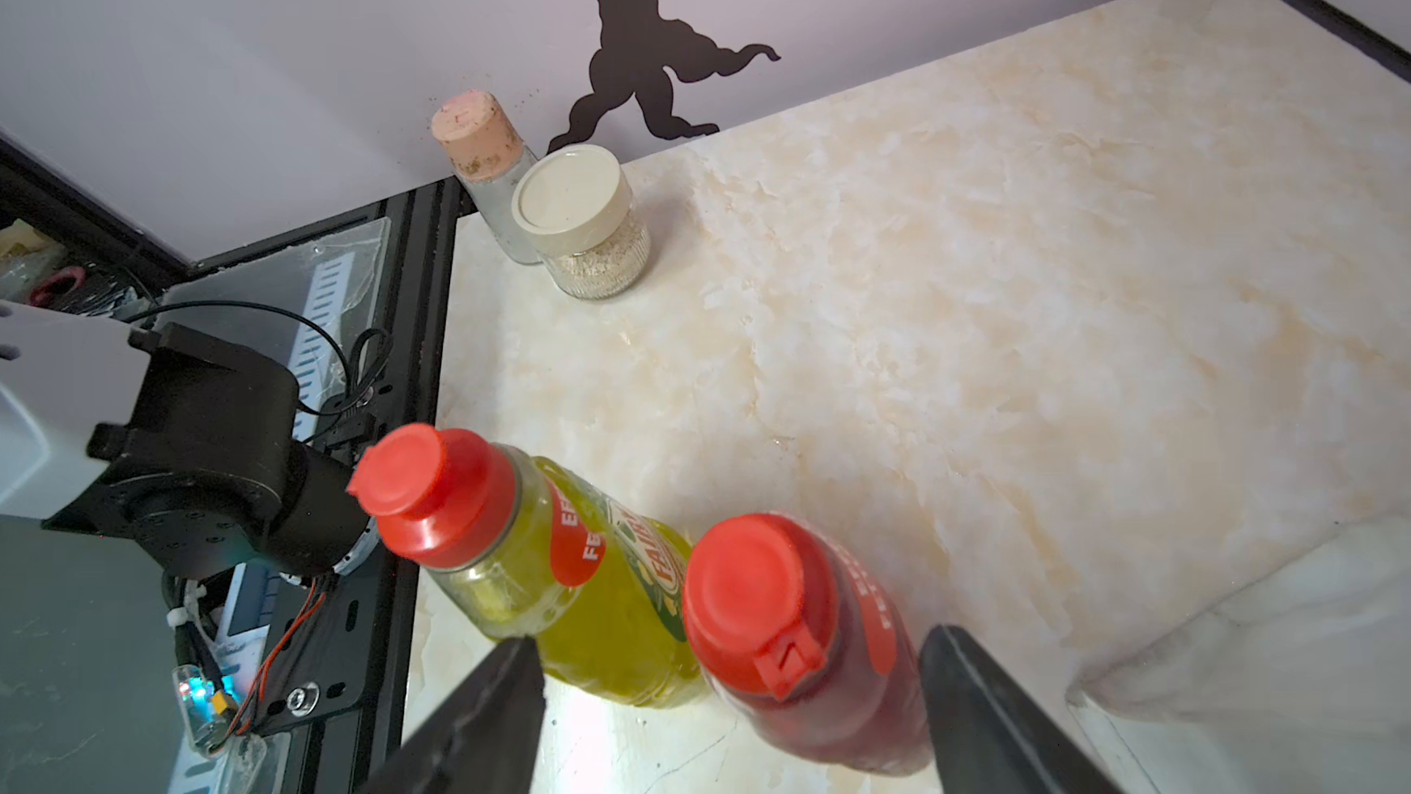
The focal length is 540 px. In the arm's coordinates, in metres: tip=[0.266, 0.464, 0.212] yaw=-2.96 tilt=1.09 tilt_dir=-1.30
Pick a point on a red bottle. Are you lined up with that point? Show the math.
Red bottle: pixel (815, 646)
Spot straight below the gripper: (735, 665)
Offset right in the picture ≈ 0.014 m
Offset up in the picture ≈ 0.001 m
Picture right, in the arm's axes = (cos(yaw), sin(yaw)) = (cos(-2.96), sin(-2.96)) = (-0.984, -0.181)
Picture up, in the arm's axes = (-sin(yaw), cos(yaw)) = (0.181, -0.984)
Move = offset right × picture right + offset up × picture up = 0.014 × (-0.984, -0.181) + 0.001 × (0.181, -0.984) = (-0.014, -0.004) m
New position = tip + move = (0.266, 0.464) + (-0.014, -0.004) = (0.252, 0.460) m
Distance to move = √((-0.014)² + (-0.004)²) = 0.015 m
Lined up (within 0.02 m)? 0.015 < 0.02, so yes
